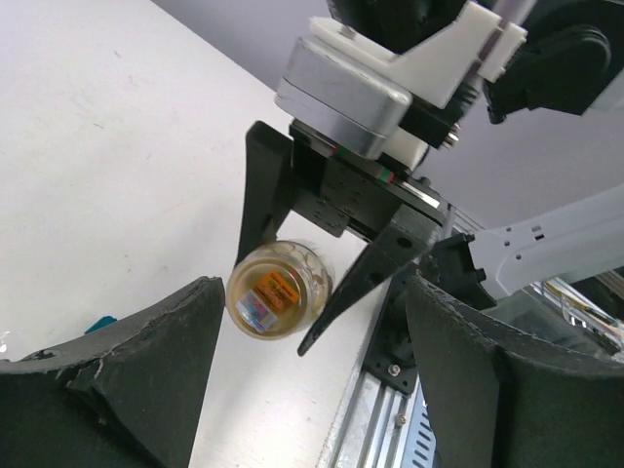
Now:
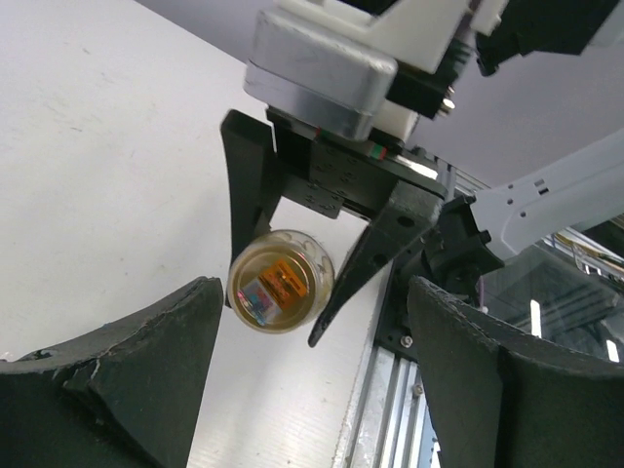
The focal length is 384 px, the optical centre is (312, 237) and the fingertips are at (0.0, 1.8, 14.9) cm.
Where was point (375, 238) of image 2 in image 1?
[374, 256]
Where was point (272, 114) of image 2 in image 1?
[294, 130]
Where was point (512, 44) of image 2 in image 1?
[521, 98]
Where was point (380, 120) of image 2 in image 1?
[391, 147]
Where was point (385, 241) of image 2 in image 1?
[383, 259]
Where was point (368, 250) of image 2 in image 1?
[366, 266]
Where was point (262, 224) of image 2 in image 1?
[270, 232]
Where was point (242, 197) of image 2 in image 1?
[255, 202]
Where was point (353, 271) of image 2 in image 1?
[349, 286]
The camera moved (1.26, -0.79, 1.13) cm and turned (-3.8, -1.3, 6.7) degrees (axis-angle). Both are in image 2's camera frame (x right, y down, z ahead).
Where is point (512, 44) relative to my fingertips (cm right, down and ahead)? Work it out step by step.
Match in image 1: (521, 98)
Lens distortion: small
With the camera's turn undone = (521, 98) rotated by (3.8, 1.3, -6.7) degrees = (519, 41)
Parallax in x = 519 - 512 = 7 px, too small to triangulate
Estimated depth ~ 18.3 cm
Right of the camera ~ 9.7 cm
Down from the camera ~ -9.4 cm
Offset = (right, down, depth) - fingertips = (9.7, -9.4, 18.3) - (0.0, 1.8, 14.9) = (9.7, -11.2, 3.4) cm
Between the fingers? no
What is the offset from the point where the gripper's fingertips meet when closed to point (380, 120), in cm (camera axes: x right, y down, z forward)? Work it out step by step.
Match in image 1: (391, 147)
Lens distortion: small
With the camera's turn undone = (391, 147) rotated by (3.8, 1.3, -6.7) degrees = (389, 110)
Parallax in y = 110 - 120 = -10 px
Pixels from centre = 110 - 237 = -127 px
Depth = (focal length * move down - pixels from centre * move ahead) / parallax = (384 * (-0.79) - (-127) * 1.13) / (-10) = (-303.36 - (-143.51)) / (-10) = -159.85 / (-10) = 16.0 cm
Right of the camera = (x - centre x) * depth / focal length = (380 - 312) * 16.0 / 384 = 2.8 cm
Down from the camera = (y - centre y) * depth / focal length = (120 - 237) * 16.0 / 384 = -4.9 cm
Offset = (right, down, depth) - fingertips = (2.8, -4.9, 16.0) - (0.0, 1.8, 14.9) = (2.8, -6.7, 1.1) cm
Between the fingers? no
